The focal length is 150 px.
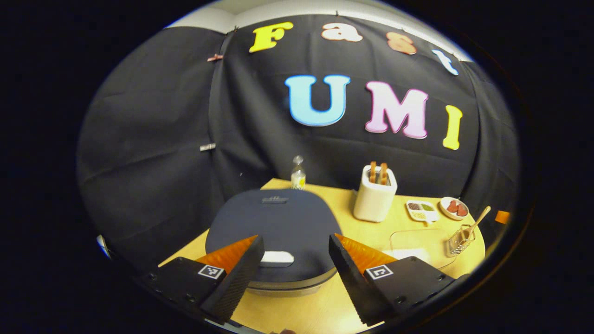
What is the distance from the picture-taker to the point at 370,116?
2.027 feet

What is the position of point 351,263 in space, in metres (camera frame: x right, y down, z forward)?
(0.039, 0.074, 0.079)

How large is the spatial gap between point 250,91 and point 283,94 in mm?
202

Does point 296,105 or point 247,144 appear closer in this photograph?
point 296,105

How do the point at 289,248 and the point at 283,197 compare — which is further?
the point at 283,197

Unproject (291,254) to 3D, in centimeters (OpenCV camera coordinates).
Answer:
(-0.7, 13.0, 17.2)

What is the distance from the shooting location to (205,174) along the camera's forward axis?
80.1 cm

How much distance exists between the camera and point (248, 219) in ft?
0.787

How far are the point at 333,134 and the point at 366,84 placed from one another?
355 millimetres

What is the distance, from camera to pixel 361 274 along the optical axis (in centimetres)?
6.3

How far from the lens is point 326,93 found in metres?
0.639

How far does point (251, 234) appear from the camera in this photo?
20.5cm

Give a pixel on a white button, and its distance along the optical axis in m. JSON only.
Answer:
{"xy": [277, 258], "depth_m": 0.163}

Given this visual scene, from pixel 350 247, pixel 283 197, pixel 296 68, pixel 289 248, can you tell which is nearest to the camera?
pixel 350 247

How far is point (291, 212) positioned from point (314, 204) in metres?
0.056

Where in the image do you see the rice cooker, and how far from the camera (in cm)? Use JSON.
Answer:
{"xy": [274, 222], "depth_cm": 23.5}

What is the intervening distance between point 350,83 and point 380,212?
0.673 metres

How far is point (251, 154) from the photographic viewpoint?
85.5 centimetres

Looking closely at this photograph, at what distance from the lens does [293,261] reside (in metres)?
0.159
